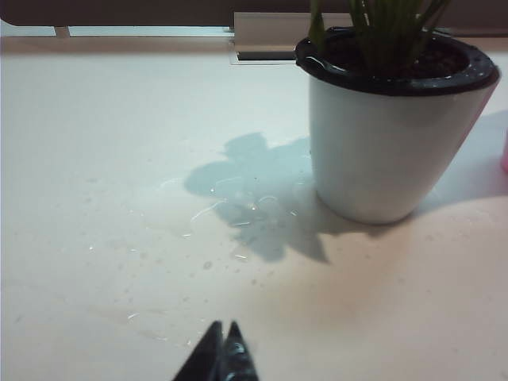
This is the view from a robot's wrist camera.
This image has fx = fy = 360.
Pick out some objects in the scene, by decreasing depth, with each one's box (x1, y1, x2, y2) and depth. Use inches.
- white plant pot: [297, 44, 499, 224], 9.7 in
- green potted plant: [295, 0, 500, 224], 8.2 in

